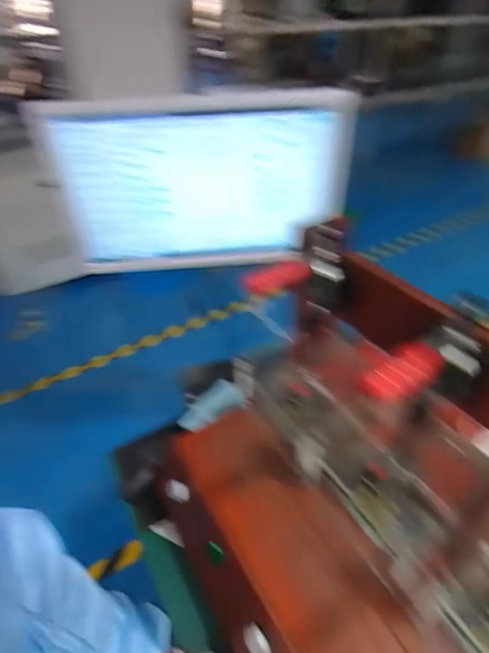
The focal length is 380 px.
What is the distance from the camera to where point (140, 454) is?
27.67 inches

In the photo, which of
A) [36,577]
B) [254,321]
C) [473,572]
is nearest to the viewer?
[36,577]

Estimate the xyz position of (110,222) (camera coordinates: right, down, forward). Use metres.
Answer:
(-0.226, -0.175, 0.647)

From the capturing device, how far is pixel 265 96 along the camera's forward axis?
1.720ft

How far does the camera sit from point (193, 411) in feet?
2.455

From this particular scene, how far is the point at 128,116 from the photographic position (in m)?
0.538

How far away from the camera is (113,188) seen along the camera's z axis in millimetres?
611

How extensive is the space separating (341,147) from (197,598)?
0.717 metres

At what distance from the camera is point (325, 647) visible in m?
0.400

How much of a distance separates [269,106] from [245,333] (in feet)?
4.927

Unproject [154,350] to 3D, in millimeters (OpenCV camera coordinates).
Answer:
(-484, 129, 2074)

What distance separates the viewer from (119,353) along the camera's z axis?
210.2 cm

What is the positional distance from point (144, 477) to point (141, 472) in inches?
0.43

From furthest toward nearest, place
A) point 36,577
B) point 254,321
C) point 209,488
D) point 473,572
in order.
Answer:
point 254,321 → point 209,488 → point 473,572 → point 36,577

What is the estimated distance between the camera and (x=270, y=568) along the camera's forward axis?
1.490 ft

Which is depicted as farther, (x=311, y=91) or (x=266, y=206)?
(x=266, y=206)

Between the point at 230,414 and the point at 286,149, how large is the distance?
407 mm

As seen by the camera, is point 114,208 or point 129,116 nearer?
point 129,116

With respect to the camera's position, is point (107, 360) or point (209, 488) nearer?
point (209, 488)

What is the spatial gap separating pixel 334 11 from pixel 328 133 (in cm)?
231.3

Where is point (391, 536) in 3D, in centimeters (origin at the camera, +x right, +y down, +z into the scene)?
(16.9, 24.2, 44.3)

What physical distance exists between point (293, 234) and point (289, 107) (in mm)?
216

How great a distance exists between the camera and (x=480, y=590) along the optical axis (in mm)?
378
